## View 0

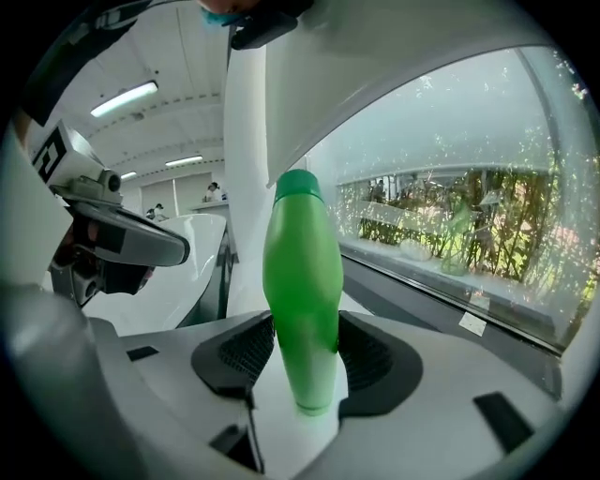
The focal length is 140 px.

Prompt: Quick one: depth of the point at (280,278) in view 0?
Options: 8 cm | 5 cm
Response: 8 cm

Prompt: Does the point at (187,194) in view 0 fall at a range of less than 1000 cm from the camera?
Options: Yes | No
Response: Yes

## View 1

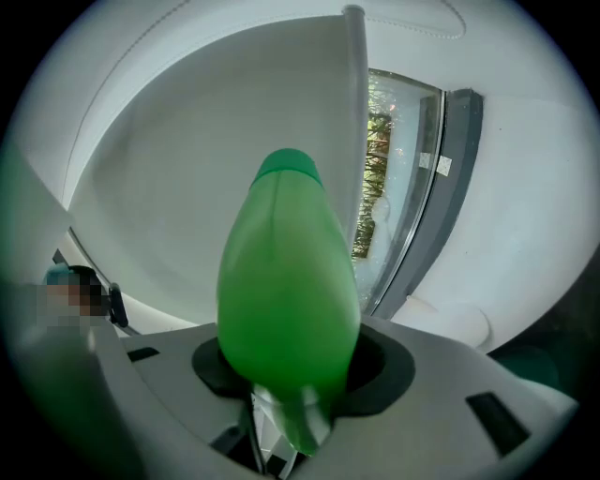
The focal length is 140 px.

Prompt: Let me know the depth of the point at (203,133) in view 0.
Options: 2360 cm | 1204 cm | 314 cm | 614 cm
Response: 314 cm

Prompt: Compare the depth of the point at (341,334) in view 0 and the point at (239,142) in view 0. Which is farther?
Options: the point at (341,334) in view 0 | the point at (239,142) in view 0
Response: the point at (239,142) in view 0

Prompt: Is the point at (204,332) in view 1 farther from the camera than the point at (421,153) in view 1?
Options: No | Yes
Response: No

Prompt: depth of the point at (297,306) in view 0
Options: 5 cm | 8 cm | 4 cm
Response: 8 cm

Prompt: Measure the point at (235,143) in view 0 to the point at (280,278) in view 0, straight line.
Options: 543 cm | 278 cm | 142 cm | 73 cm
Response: 73 cm

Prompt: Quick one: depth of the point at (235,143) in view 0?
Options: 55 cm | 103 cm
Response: 55 cm

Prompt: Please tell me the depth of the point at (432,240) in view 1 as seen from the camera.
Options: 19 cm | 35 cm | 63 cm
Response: 35 cm

